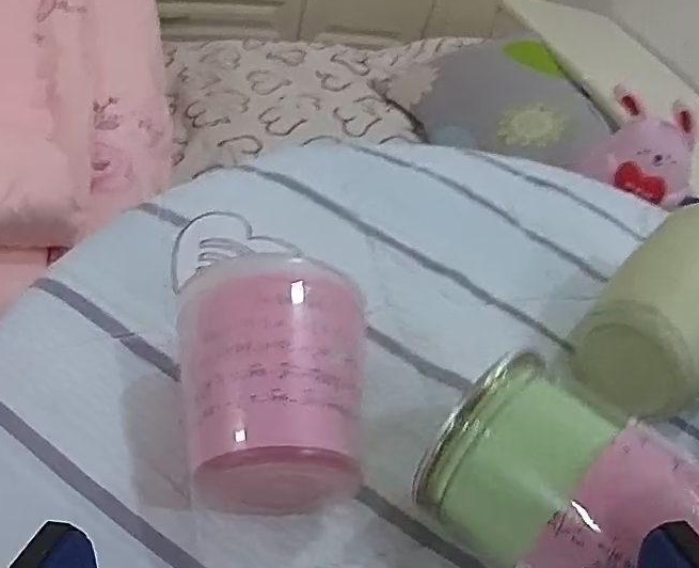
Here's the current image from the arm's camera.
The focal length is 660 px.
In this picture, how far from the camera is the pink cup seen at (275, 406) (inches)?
7.5 in, roughly.
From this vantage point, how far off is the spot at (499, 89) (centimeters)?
I'd say 118.7 cm.
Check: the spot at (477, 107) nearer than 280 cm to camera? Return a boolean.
true
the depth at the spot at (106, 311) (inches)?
Maybe 10.3 in.
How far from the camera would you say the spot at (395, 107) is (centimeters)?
Roughly 132.2 cm from the viewpoint.
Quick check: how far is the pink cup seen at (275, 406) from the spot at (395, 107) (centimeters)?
Straight line: 120.6 cm.
